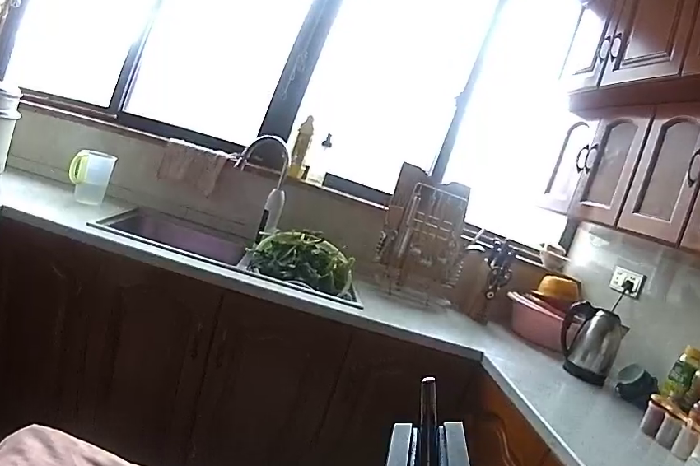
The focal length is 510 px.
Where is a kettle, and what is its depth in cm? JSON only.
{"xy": [590, 352], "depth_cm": 151.8}
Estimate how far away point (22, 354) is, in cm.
111.1
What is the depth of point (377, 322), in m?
1.33
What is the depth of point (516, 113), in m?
2.04
